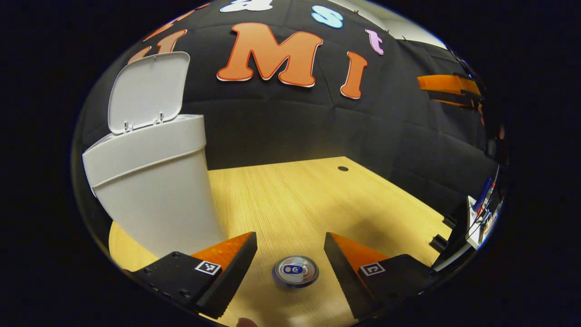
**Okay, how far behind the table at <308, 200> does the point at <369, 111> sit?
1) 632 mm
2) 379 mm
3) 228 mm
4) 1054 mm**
3

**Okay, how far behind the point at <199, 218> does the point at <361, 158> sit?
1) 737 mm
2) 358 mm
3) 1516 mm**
1

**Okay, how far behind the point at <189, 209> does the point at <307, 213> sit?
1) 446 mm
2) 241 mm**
2

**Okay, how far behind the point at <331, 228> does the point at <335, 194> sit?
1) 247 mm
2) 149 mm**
2

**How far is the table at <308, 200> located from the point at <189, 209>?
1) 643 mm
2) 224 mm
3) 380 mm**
3

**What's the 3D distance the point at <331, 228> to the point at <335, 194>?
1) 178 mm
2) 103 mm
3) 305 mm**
1

